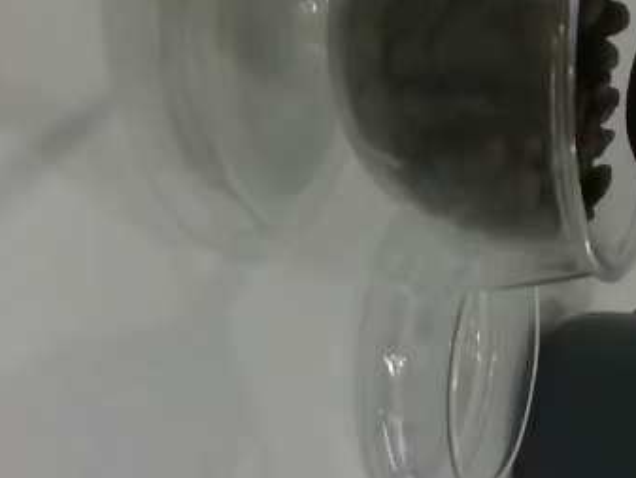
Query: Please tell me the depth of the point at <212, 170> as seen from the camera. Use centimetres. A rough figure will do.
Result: 24 centimetres.
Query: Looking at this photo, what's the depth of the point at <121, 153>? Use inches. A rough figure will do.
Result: 9 inches.
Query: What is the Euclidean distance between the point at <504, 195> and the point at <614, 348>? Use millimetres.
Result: 238 millimetres.
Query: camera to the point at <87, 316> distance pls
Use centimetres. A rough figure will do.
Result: 21 centimetres.
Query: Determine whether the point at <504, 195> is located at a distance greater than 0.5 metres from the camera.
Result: No.
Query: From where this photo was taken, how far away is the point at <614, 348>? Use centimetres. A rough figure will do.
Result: 42 centimetres.
